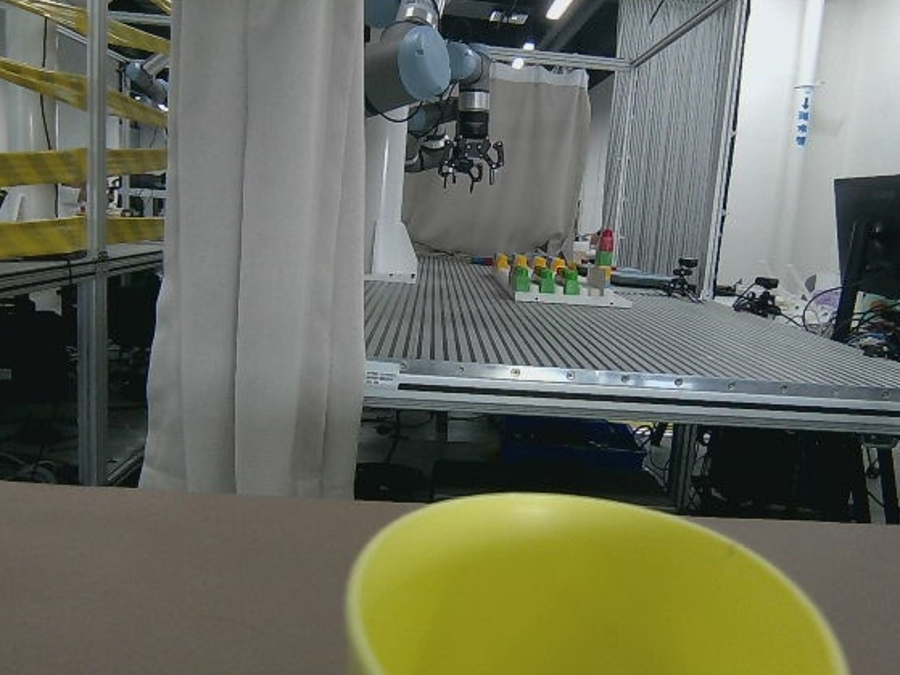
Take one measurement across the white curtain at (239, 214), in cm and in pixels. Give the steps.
Physical span ≈ 25.5 cm
Opposite edges: (167, 210), (364, 222)
Span in pixels = √((364 - 167)² + (222 - 210)²) = 197 px
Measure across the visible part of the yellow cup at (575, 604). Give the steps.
Physical span ≈ 7.0 cm
Opposite edges: (346, 604), (812, 604)
Span in pixels = 812 - 346 = 466 px
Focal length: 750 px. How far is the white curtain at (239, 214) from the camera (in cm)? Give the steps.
Depth = focal length × physical span / span in pixels = 750 × 25.5 / 197 = 97.1 cm
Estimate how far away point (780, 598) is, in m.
0.118
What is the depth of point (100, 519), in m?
0.416
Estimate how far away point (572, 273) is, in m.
1.893
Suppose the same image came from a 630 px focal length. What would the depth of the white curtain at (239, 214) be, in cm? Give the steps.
Depth = focal length × physical span / span in pixels = 630 × 25.5 / 197 = 81.5 cm
